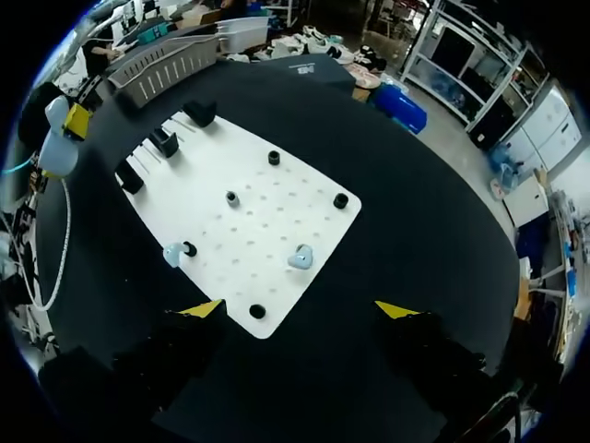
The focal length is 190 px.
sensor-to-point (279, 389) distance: 12.9 cm.
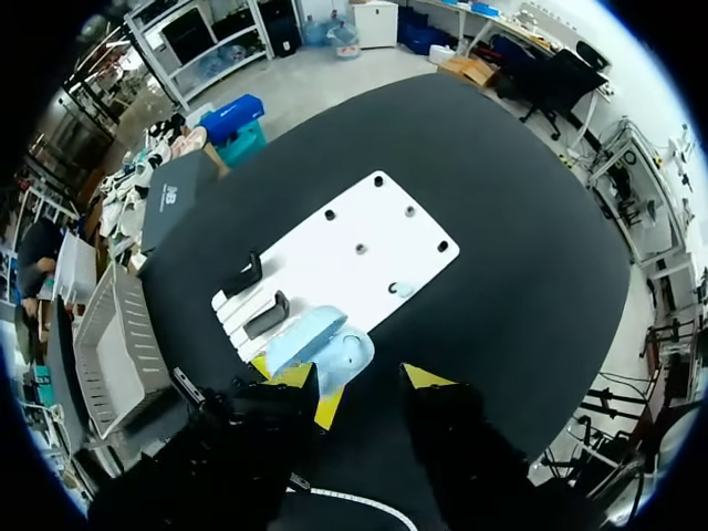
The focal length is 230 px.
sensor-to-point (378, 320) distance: 25.8 cm.
